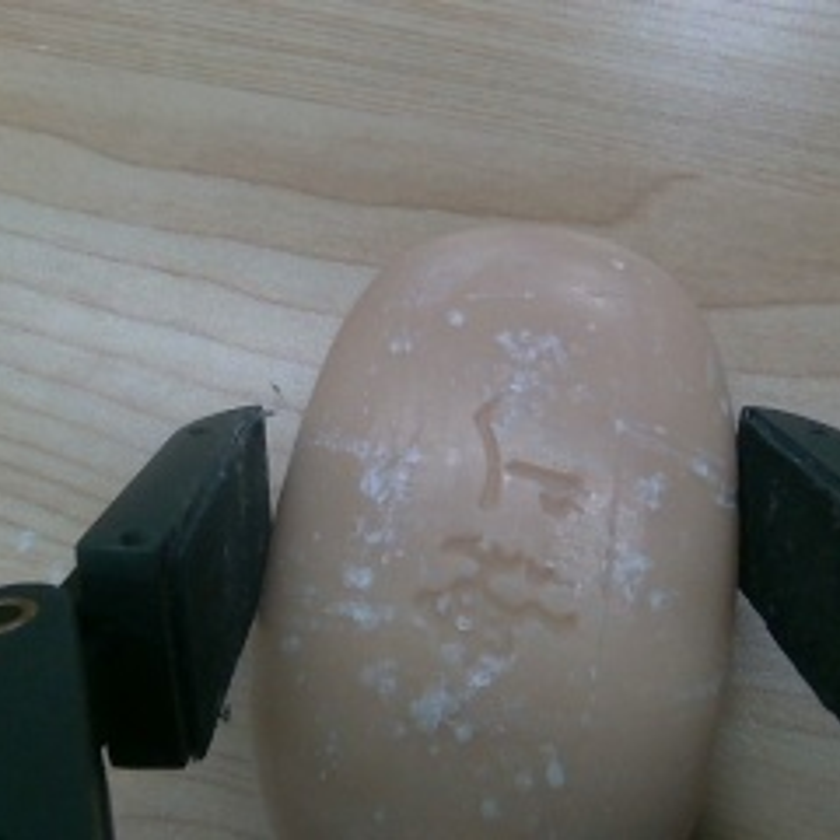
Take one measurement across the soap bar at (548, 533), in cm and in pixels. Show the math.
Physical size ≈ 4.8 cm
Endpoints: (274, 533), (733, 533)
Apparent size = 733 - 274 = 459 px
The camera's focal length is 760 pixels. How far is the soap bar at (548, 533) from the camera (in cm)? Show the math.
Depth = focal length · physical size / apparent size = 760 · 4.8 / 459 = 7.9 cm
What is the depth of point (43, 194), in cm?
13.5
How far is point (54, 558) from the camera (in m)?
0.115
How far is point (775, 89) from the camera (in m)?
0.136
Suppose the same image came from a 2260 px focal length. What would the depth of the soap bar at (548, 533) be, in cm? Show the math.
Depth = focal length · physical size / apparent size = 2260 · 4.8 / 459 = 23.6 cm
